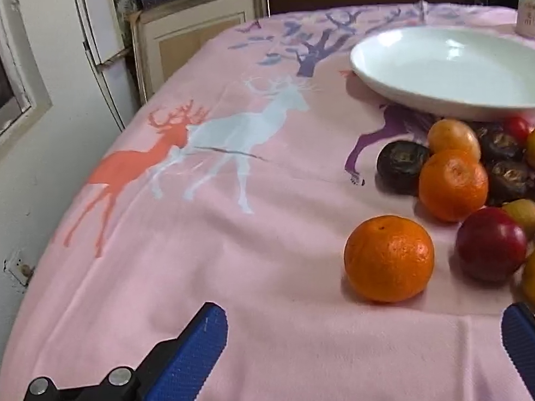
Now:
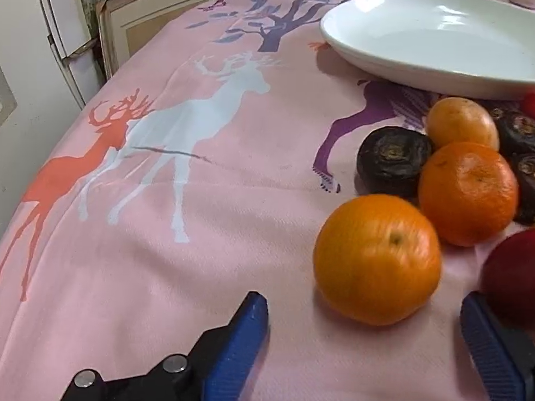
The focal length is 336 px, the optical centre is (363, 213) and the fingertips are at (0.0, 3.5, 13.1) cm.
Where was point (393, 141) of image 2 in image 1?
[403, 149]
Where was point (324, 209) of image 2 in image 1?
[353, 195]
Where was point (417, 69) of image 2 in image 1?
[424, 98]
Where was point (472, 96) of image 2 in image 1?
[466, 119]
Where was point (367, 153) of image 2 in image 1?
[384, 157]
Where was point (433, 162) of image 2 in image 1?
[428, 162]
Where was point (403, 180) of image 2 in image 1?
[409, 175]
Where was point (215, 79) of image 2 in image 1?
[263, 97]
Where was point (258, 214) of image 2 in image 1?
[305, 197]
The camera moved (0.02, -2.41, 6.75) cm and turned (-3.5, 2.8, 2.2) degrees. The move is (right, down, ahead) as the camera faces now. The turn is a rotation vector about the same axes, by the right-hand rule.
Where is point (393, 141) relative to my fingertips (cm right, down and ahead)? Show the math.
Same point in image 1: (403, 149)
Lens distortion: small
With the camera's turn undone = (403, 149) rotated by (3.5, -2.8, -2.2) degrees = (384, 127)
Disparity in y = 127 − 141 = -14 px
Pixels from centre = 127 − 213 = -86 px
Depth = (focal length × move down − pixels from centre × move ahead) / disparity = (336 × (-2.41) − (-86) × 6.75) / (-14) = (-809.76 − (-580.5)) / (-14) = -229.26 / (-14) = 16.4 cm
Right of the camera = (x − centre x) × depth / focal length = (393 − 363) × 16.4 / 336 = 1.5 cm
Down from the camera = (y − centre y) × depth / focal length = (141 − 213) × 16.4 / 336 = -3.5 cm
Offset = (right, down, depth) − fingertips = (1.5, -3.5, 16.4) − (0.0, 3.5, 13.1) = (1.5, -7.0, 3.3) cm
Is that point where the fingertips would close? no
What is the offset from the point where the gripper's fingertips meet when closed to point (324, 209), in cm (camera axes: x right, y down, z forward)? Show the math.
Same point in image 1: (353, 195)
Lens distortion: small
With the camera's turn undone = (353, 195) rotated by (3.5, -2.8, -2.2) degrees = (335, 175)
Disparity in y = 175 − 209 = -34 px
Pixels from centre = 175 − 213 = -38 px
Depth = (focal length × move down − pixels from centre × move ahead) / disparity = (336 × (-2.41) − (-38) × 6.75) / (-34) = (-809.76 − (-256.5)) / (-34) = -553.26 / (-34) = 16.3 cm
Right of the camera = (x − centre x) × depth / focal length = (324 − 363) × 16.3 / 336 = -1.9 cm
Down from the camera = (y − centre y) × depth / focal length = (209 − 213) × 16.3 / 336 = -0.2 cm
Offset = (right, down, depth) − fingertips = (-1.9, -0.2, 16.3) − (0.0, 3.5, 13.1) = (-1.9, -3.7, 3.2) cm
Is that point where the fingertips would close? no
